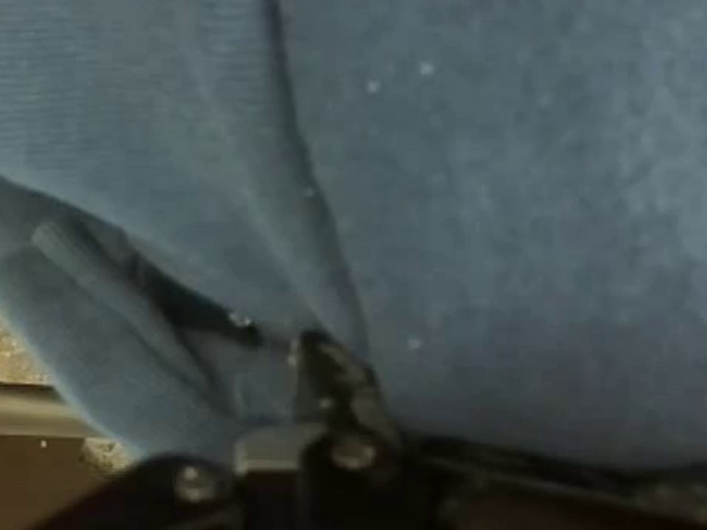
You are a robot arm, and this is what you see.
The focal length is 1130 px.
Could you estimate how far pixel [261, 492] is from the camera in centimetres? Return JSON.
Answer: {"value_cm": 13.0}
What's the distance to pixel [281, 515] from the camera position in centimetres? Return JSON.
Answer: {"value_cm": 12.6}
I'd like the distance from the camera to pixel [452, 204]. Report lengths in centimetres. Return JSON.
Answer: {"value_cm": 12.7}
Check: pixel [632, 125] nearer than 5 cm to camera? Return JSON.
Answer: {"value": false}
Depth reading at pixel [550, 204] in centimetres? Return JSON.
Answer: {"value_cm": 12.5}
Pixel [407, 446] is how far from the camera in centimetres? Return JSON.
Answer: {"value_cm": 13.9}
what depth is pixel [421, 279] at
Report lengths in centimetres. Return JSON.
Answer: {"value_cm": 13.1}
